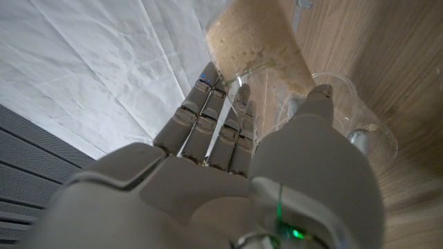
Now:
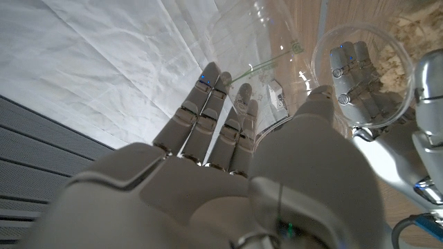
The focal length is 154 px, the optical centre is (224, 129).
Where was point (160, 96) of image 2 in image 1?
[127, 95]
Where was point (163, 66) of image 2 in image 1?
[136, 66]
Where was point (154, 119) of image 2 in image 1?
[116, 117]
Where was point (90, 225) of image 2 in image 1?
on the gripper
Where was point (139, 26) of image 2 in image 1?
[114, 22]
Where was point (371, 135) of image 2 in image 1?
hidden
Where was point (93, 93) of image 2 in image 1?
[45, 75]
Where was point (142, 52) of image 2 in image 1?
[113, 48]
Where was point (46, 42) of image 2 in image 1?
out of view
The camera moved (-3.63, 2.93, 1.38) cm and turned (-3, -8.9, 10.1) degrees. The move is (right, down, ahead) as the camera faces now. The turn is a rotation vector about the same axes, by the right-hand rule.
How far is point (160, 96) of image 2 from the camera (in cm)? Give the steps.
Same point in image 1: (127, 95)
Lens distortion: small
Without the rotation = (127, 95) rotated by (3, 8.9, -10.1) degrees = (152, 104)
Disparity in x = 152 − 160 = -8 px, too small to triangulate
Estimated depth ≈ 62.6 cm
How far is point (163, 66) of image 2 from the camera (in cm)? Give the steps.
Same point in image 1: (136, 66)
Lens distortion: small
Without the rotation = (136, 66) rotated by (3, 8.9, -10.1) degrees = (154, 75)
Disparity in x = 154 − 163 = -9 px, too small to triangulate
Estimated depth ≈ 55.4 cm
